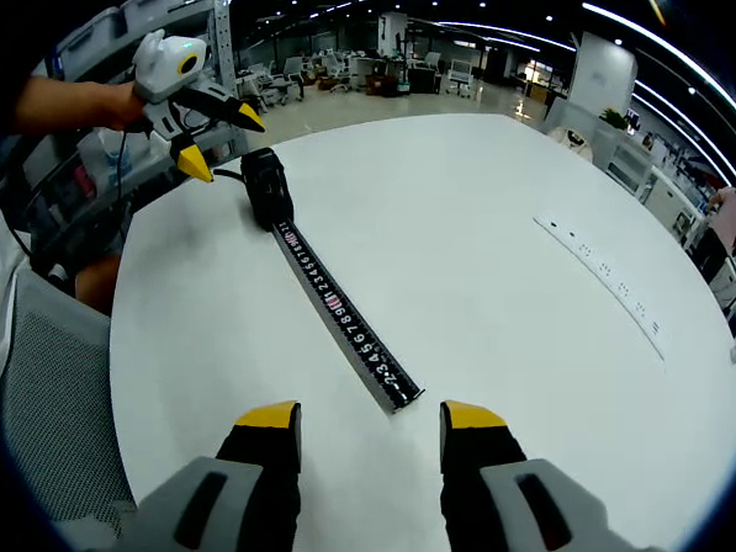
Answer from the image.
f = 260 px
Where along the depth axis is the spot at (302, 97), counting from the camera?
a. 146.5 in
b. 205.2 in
a. 146.5 in
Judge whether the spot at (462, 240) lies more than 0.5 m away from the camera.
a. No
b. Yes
a. No
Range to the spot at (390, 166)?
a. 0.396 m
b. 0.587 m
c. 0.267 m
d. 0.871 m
a. 0.396 m
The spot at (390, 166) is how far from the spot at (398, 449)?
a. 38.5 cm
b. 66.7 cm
a. 38.5 cm
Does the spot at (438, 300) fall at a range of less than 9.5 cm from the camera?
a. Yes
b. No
b. No
